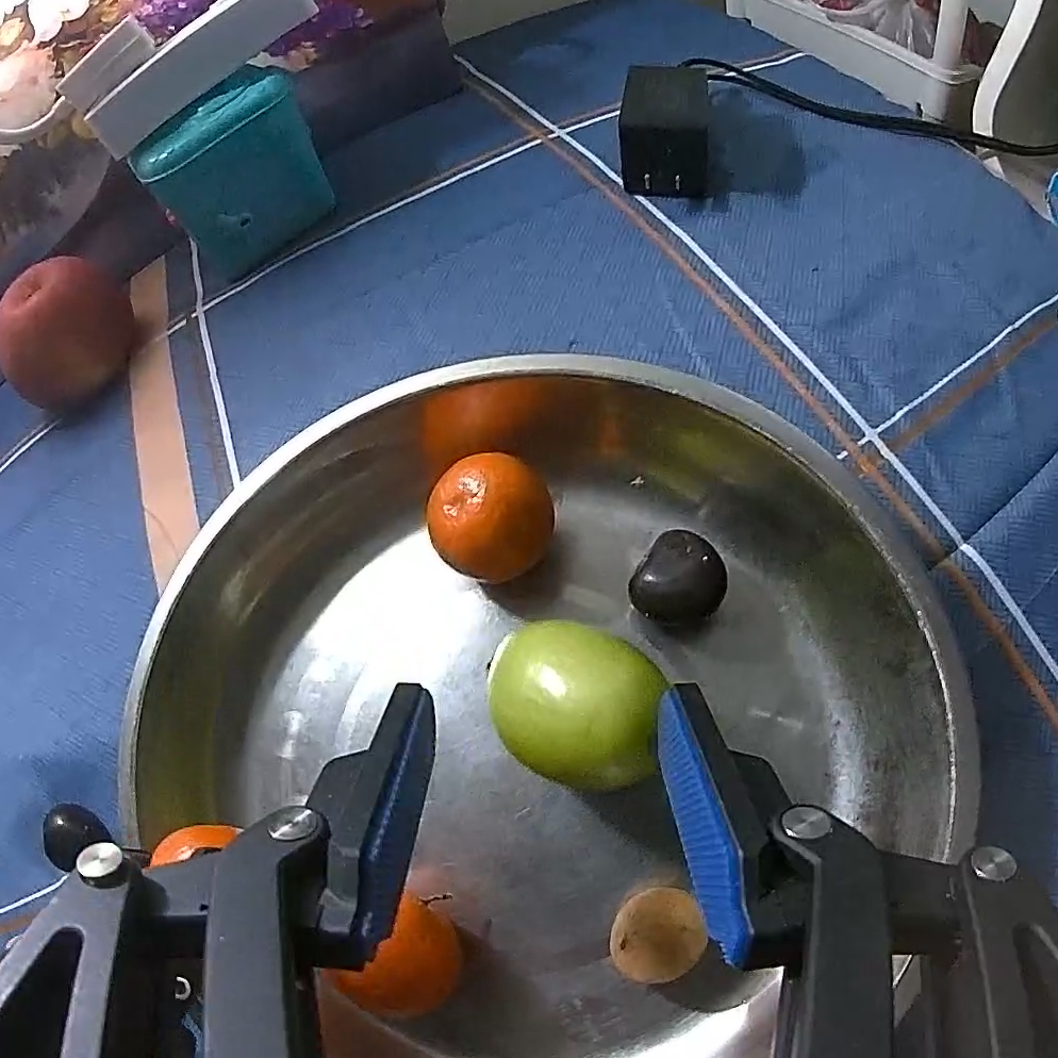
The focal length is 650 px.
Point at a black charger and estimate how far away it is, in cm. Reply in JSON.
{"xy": [663, 132], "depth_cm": 22.8}
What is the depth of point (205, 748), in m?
0.179
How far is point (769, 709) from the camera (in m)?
0.170
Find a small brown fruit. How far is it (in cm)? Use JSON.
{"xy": [658, 933], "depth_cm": 13.4}
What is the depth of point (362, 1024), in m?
0.146
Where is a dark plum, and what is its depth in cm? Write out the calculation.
Location: (678, 576)
Edge pixels: (659, 623), (703, 536)
Size in pixels = sqrt((703 - 659)**2 + (623 - 536)**2) = 97 px
Actual size ~ 2.6 cm
Distance from the camera = focal length * actual size / size in pixels = 650 * 2.6 / 97 = 17.4 cm
